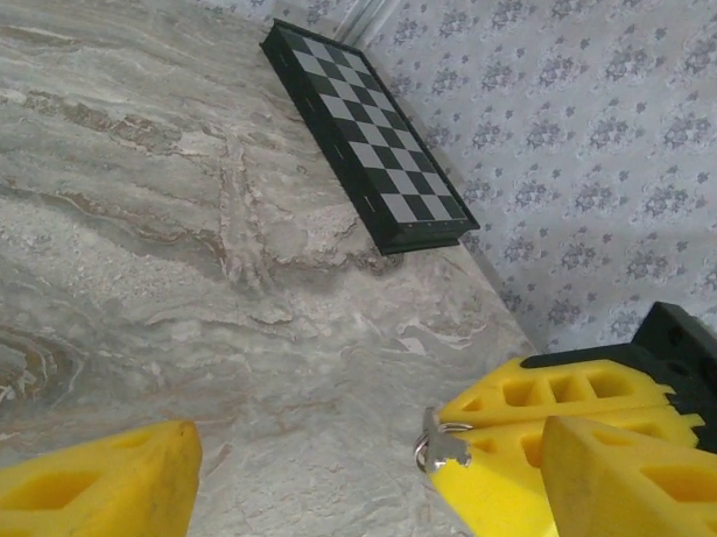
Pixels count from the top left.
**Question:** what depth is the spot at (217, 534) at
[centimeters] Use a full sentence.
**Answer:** In this image, the depth of the spot at (217, 534) is roughly 26.6cm.

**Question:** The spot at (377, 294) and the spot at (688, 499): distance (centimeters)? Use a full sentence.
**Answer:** The spot at (377, 294) and the spot at (688, 499) are 41.6cm apart.

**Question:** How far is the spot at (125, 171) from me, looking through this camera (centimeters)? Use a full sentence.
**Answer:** The distance from the camera to the spot at (125, 171) is 37.2cm.

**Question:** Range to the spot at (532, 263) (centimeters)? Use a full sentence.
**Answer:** The camera's distance to the spot at (532, 263) comes out to 69.7cm.

